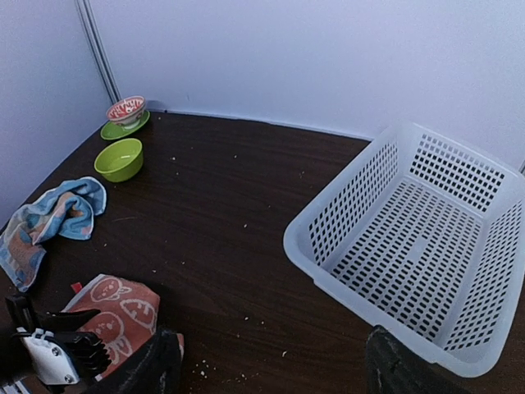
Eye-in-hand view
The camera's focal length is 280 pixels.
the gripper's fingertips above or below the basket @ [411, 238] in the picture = below
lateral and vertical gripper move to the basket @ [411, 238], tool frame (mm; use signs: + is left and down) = -219, 127
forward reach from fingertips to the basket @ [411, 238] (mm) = 264
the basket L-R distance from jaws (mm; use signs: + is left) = -219
